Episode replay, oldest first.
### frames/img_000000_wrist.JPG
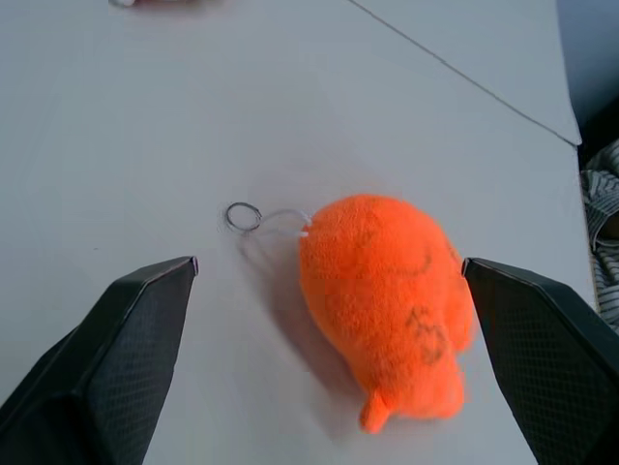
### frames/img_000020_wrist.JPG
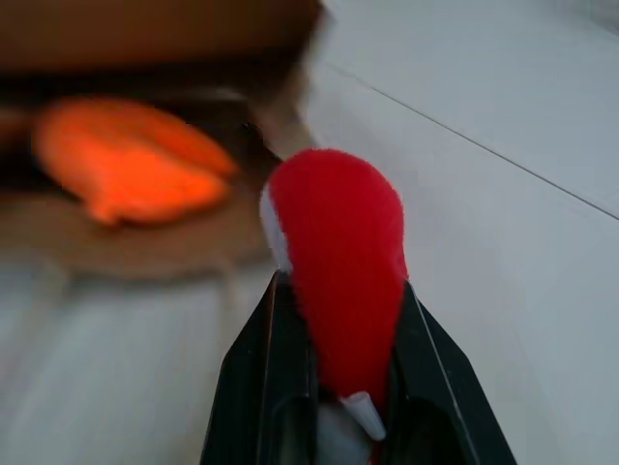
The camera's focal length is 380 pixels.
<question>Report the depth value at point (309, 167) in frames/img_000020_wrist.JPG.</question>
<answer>7.8 cm.</answer>
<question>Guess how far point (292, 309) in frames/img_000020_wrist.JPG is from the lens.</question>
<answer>6.6 cm.</answer>
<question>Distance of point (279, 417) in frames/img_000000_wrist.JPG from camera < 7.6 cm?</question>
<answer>No.</answer>
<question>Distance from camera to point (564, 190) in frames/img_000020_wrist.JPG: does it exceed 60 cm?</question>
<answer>No.</answer>
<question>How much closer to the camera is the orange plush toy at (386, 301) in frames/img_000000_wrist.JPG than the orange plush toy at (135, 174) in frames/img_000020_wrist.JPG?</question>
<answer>3.0 cm.</answer>
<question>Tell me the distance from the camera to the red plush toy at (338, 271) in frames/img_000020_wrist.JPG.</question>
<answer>6.5 cm.</answer>
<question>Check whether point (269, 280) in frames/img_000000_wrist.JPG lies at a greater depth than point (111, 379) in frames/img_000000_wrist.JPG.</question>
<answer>Yes.</answer>
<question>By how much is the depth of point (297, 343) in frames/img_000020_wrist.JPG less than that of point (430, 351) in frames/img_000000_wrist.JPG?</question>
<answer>7.6 cm.</answer>
